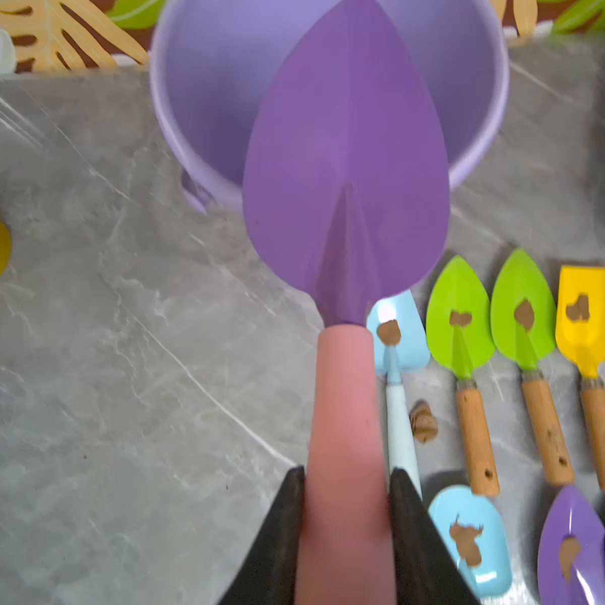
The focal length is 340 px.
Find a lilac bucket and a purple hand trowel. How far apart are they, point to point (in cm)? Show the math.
Lilac bucket: at (224, 43), depth: about 23.1 cm
Purple hand trowel: at (573, 568), depth: about 28.7 cm
Gap in the image plane: about 46.8 cm
Depth gap = 28.7 - 23.1 = 5.6 cm
Total distance = sqrt(gap in the image plane^2 + depth gap^2) = sqrt(46.8^2 + 5.6^2) = 47.1 cm
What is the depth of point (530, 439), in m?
0.314
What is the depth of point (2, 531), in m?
0.293
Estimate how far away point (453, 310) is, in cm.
33.7
